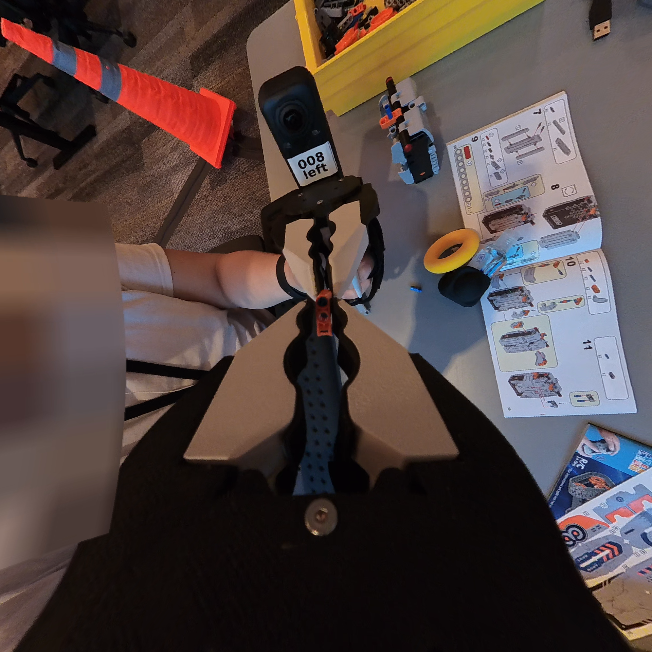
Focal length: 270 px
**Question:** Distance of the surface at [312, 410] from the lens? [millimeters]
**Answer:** 454mm.

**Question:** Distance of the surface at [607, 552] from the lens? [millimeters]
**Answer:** 314mm.

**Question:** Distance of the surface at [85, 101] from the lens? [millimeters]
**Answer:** 1918mm.

